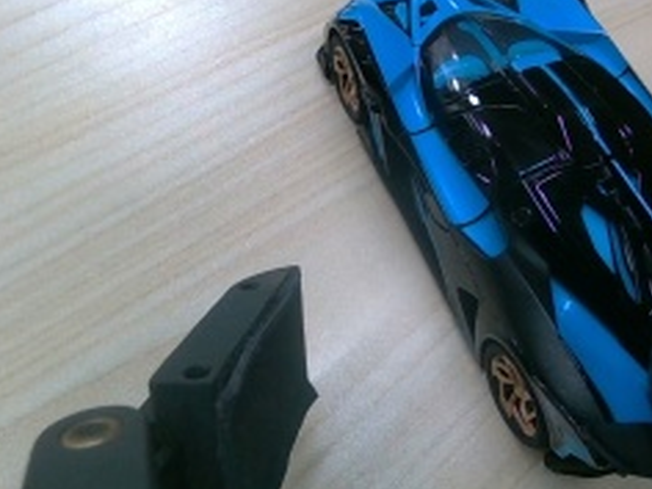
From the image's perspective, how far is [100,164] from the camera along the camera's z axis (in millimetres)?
157

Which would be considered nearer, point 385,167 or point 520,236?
point 520,236

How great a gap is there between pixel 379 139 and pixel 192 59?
0.209 feet

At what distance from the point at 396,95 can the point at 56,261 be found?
0.084 meters

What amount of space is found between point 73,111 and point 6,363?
0.221ft

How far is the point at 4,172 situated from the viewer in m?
0.156

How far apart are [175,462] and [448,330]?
0.251 ft

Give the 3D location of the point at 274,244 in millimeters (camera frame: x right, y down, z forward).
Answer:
(-11, 0, 144)

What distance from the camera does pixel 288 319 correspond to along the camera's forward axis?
0.303ft

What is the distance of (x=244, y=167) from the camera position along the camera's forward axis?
0.156 metres

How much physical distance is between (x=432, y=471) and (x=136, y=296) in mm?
74

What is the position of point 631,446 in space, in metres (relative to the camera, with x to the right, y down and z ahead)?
(0.046, 0.030, 0.083)

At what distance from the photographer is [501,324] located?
0.113 meters

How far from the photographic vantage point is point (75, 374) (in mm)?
130

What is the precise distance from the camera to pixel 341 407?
12.4cm

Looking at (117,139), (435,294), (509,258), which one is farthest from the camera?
(117,139)

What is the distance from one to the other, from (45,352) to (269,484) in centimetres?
7.1

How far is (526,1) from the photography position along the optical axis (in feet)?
0.489

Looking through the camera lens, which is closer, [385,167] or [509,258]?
[509,258]

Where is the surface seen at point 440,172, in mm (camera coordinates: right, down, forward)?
(25, -15, 127)

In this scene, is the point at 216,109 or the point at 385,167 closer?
the point at 385,167

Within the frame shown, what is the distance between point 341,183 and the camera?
15.3 cm

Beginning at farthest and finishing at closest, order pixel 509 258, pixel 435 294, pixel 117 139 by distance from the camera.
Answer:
pixel 117 139, pixel 435 294, pixel 509 258
